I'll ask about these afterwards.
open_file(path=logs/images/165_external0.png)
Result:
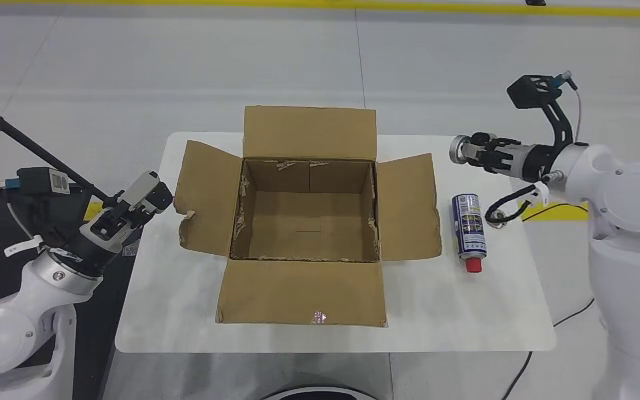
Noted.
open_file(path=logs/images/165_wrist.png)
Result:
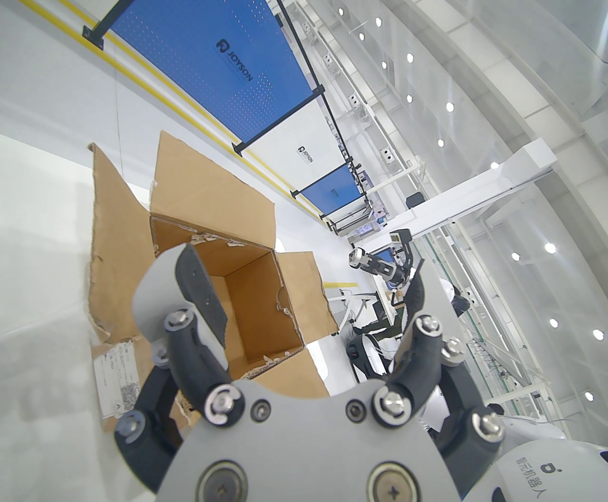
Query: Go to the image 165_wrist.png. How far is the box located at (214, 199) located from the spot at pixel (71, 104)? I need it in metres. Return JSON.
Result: {"result_m": 1.355}
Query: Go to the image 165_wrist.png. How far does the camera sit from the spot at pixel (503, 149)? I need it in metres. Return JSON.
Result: {"result_m": 5.355}
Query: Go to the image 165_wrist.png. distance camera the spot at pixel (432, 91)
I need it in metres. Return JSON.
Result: {"result_m": 6.401}
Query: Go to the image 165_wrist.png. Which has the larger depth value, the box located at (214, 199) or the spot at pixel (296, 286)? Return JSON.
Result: {"result": "spot at pixel (296, 286)"}
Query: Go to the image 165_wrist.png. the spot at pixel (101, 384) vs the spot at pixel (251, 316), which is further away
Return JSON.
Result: {"result": "spot at pixel (251, 316)"}
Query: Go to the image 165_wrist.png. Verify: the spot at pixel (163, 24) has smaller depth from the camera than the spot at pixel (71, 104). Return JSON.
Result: {"result": false}
